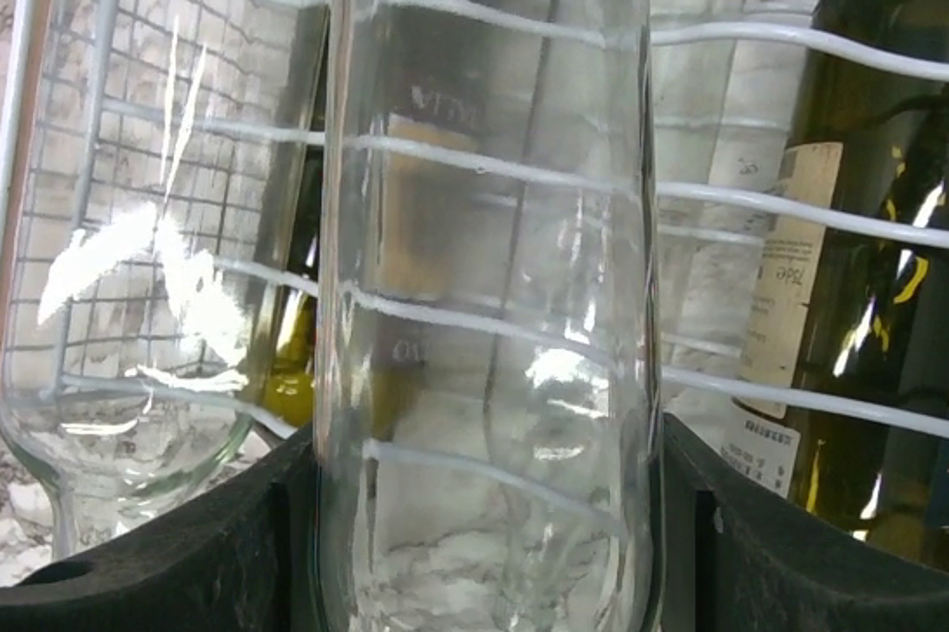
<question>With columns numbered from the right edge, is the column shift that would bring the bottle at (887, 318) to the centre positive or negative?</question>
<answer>Positive</answer>
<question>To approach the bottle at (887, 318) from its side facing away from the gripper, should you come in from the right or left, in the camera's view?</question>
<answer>Right</answer>
